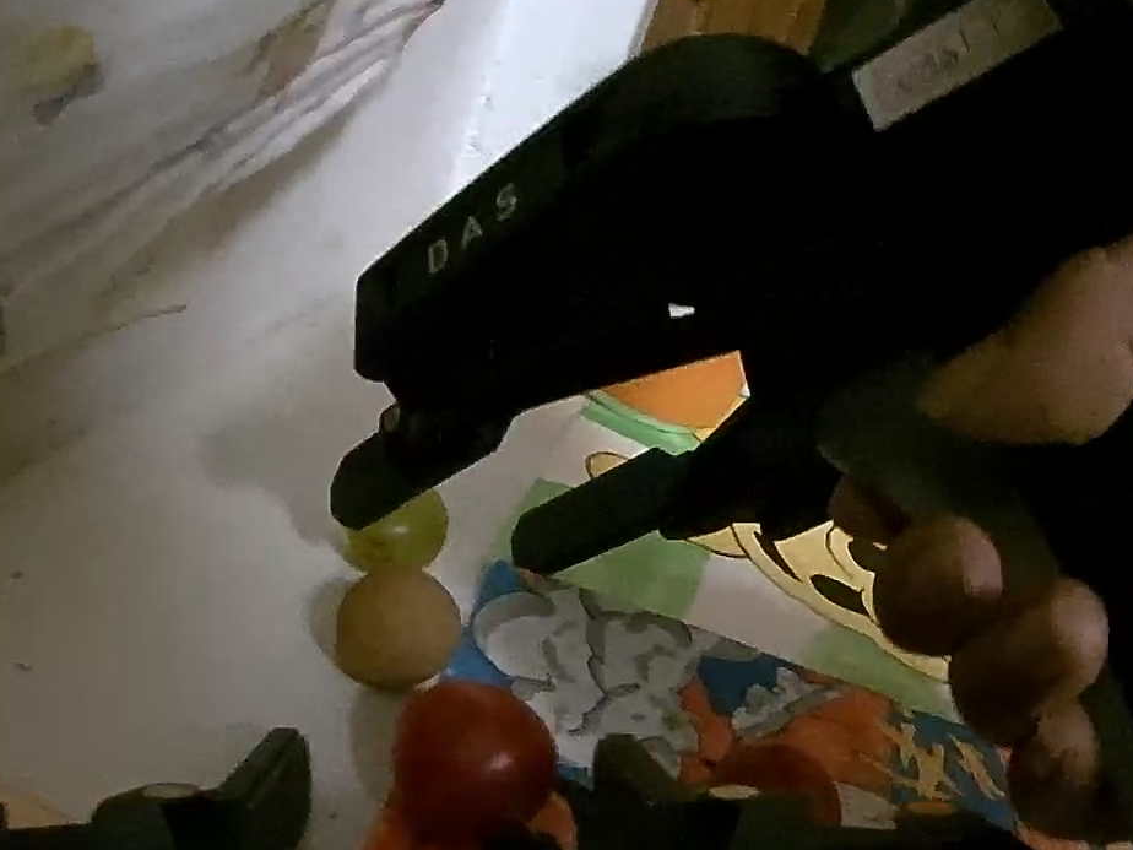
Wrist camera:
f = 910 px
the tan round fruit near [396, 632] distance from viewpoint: 18.7 centimeters
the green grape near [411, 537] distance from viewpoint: 22.2 centimeters
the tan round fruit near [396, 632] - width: 2.6 centimeters
